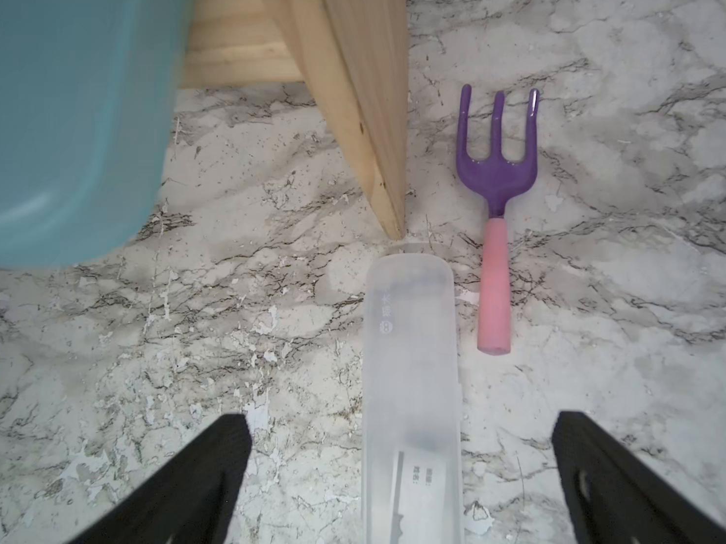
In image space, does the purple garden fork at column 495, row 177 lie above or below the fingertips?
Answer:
The purple garden fork at column 495, row 177 appears above the fingertips in the shot.
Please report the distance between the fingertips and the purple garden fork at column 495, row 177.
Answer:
The gap is 0.238 metres.
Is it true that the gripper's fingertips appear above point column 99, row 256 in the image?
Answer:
No.
